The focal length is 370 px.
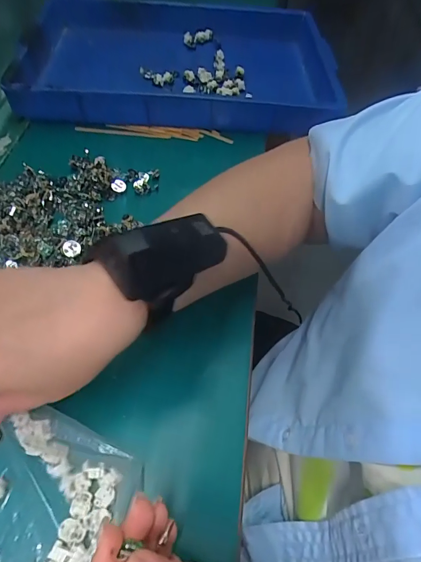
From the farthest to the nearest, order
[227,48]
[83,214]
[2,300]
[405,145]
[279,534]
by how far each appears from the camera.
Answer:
[227,48] > [83,214] > [279,534] > [405,145] > [2,300]

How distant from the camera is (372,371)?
0.231 meters

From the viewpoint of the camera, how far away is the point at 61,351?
0.214 metres

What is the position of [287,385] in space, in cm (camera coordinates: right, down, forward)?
(7.4, 10.1, 35.4)

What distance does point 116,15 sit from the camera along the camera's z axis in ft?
2.007

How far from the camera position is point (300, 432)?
29.6 cm

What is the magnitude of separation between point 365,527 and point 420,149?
232 millimetres

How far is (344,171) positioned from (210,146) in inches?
10.17

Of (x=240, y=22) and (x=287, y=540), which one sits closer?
(x=287, y=540)

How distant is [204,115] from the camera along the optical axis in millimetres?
466

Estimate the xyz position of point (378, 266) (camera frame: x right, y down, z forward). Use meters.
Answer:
(0.115, -0.010, 0.256)

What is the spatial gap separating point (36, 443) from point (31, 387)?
0.066 m

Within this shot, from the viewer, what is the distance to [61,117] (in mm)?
472

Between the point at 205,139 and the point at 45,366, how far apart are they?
0.370 meters

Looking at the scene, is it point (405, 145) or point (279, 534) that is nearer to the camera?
point (405, 145)

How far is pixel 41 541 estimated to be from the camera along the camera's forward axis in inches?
9.07

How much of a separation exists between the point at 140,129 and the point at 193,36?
24.1 cm

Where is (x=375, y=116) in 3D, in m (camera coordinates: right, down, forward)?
(0.124, -0.123, 0.287)

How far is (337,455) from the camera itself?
0.239 meters

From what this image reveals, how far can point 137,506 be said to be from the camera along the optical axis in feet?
0.604

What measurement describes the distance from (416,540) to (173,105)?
46.2cm

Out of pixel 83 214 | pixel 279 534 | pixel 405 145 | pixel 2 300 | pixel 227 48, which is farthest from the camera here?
pixel 227 48

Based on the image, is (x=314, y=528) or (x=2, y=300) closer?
(x=2, y=300)
